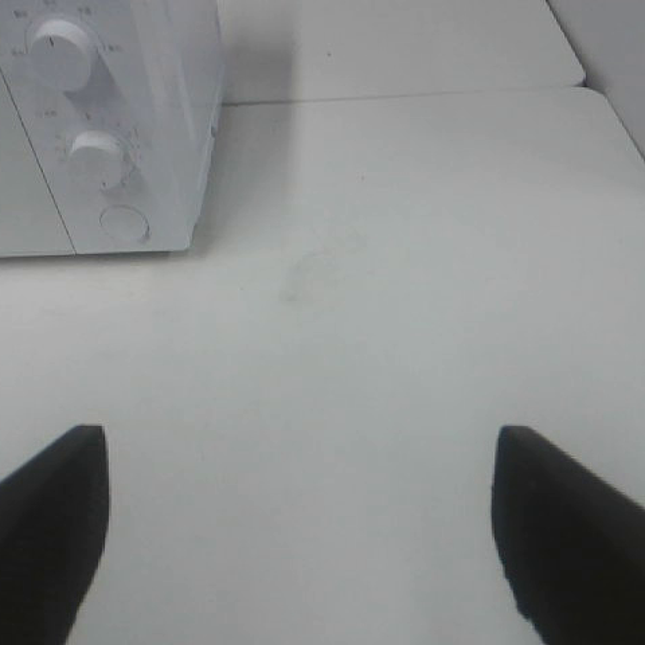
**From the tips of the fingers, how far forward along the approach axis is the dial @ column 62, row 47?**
Roughly 32.6 centimeters ahead of the tips.

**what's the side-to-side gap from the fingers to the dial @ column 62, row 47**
My estimate is 13.5 centimeters to the left.

